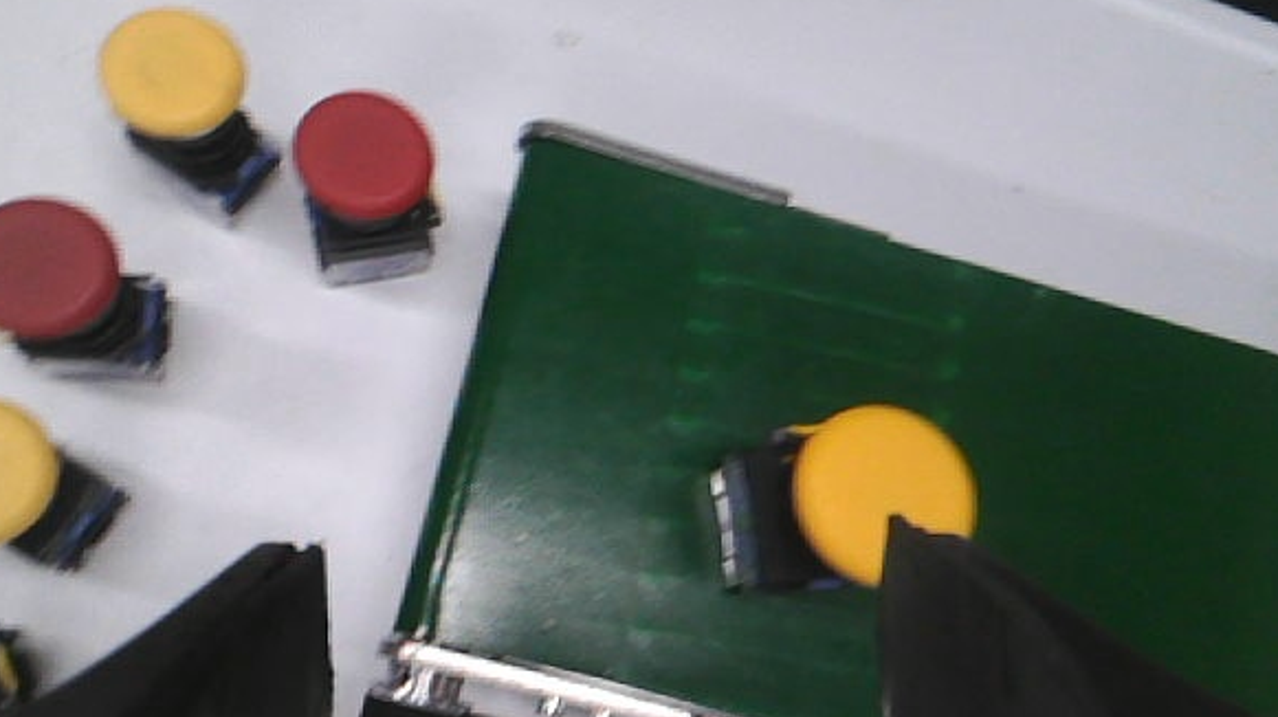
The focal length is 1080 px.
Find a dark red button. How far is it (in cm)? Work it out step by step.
Location: (38, 262)
Opposite edges: (39, 199), (39, 337)
Span in the image = 337 - 199 = 138 px
Real span ≈ 3.6 cm
Distance from the camera = focal length * real span / span in the image = 1080 * 3.6 / 138 = 28.2 cm
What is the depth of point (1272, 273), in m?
0.430
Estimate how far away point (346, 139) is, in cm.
29.5
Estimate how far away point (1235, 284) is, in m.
0.426
